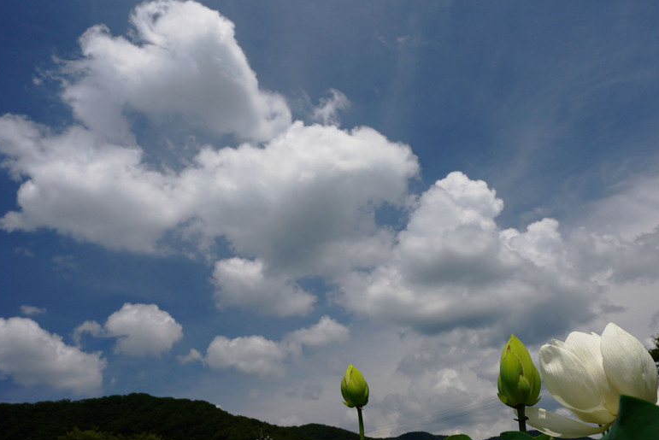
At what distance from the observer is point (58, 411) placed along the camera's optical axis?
44903 millimetres

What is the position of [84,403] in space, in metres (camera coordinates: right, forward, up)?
(-25.34, 49.40, -19.00)

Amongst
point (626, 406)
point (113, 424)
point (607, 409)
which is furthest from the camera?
point (113, 424)

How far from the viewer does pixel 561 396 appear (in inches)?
31.3

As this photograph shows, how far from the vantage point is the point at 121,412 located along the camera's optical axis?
159 ft

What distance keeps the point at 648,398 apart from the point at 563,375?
0.12 m

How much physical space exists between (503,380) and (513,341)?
0.29 feet

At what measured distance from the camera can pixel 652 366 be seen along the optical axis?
71cm

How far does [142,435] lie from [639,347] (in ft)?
106

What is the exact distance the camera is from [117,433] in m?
43.3

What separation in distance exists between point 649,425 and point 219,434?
44.6 metres

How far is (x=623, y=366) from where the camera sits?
28.3 inches

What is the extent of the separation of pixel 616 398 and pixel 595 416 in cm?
5

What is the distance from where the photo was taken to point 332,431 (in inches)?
2456

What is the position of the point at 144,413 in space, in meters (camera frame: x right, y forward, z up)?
(-18.17, 47.02, -19.02)

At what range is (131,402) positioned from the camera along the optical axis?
5064cm

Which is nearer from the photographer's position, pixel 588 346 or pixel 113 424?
pixel 588 346

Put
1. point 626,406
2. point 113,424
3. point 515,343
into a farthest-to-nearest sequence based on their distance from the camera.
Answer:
point 113,424 → point 515,343 → point 626,406

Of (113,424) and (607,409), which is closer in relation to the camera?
(607,409)

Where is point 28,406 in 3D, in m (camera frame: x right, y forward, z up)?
(-27.79, 44.18, -17.23)

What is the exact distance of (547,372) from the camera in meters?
0.80

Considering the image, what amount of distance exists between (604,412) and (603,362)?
0.11 metres
